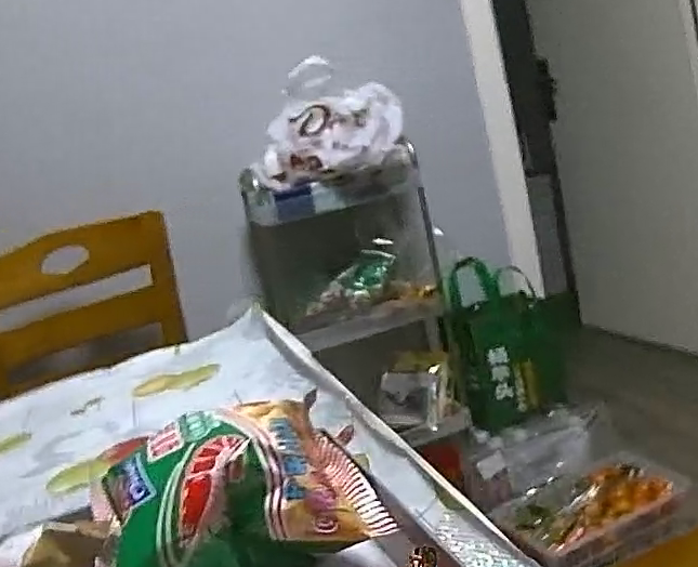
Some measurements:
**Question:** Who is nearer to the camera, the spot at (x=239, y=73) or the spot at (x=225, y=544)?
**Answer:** spot at (x=225, y=544)

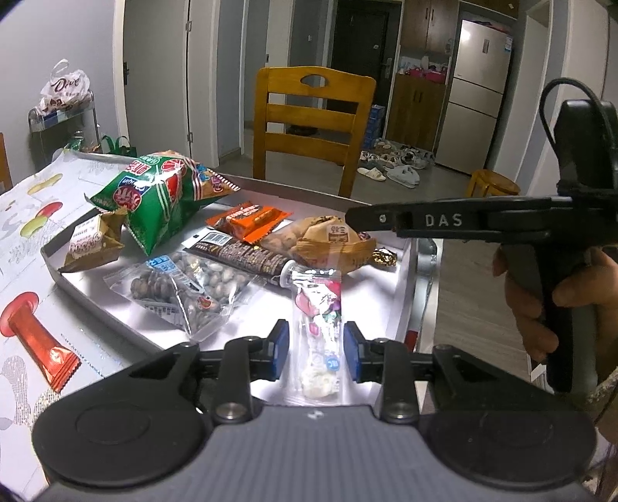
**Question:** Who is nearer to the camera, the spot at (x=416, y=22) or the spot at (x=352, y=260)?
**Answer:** spot at (x=352, y=260)

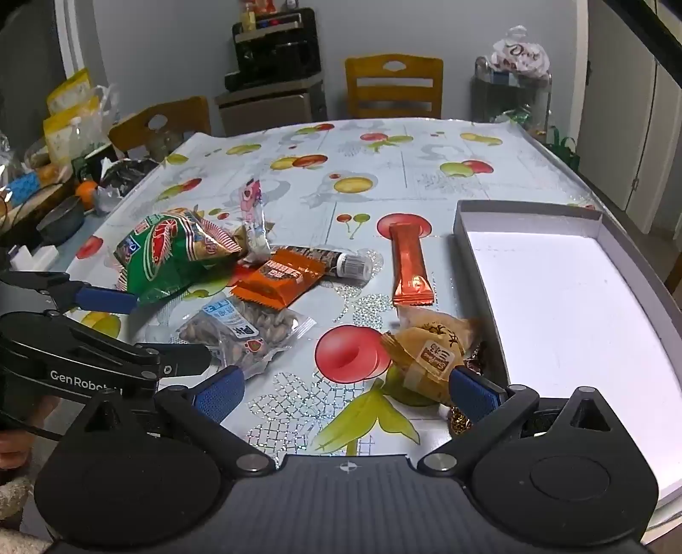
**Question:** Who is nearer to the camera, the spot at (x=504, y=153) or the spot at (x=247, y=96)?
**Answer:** spot at (x=504, y=153)

